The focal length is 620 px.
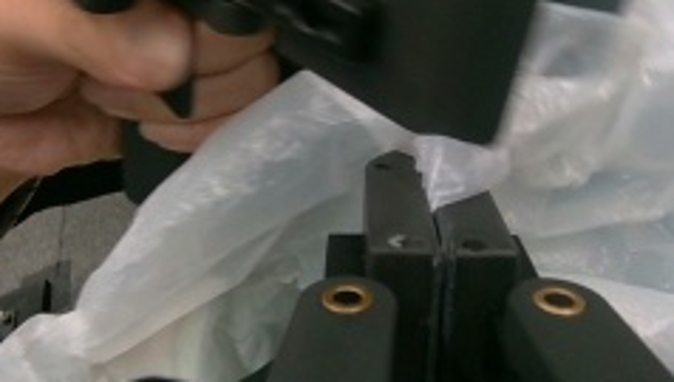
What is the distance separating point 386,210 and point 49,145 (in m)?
0.15

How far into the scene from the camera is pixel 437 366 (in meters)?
0.09

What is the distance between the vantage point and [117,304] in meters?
0.17

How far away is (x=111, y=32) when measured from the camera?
0.482 feet

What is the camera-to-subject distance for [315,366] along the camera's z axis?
65mm

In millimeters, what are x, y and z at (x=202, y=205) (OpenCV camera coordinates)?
(-35, 4, 162)

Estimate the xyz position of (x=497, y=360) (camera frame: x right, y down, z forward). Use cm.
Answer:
(2.2, 2.3, 8.4)

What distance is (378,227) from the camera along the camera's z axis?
3.57 inches

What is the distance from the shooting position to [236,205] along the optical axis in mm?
161

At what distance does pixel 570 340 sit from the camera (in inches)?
2.68

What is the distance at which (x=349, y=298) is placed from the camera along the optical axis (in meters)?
0.08

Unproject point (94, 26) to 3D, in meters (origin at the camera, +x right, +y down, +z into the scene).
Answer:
(-0.058, -0.040, 0.147)

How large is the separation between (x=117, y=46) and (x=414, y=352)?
0.344 ft

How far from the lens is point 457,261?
8.4 cm
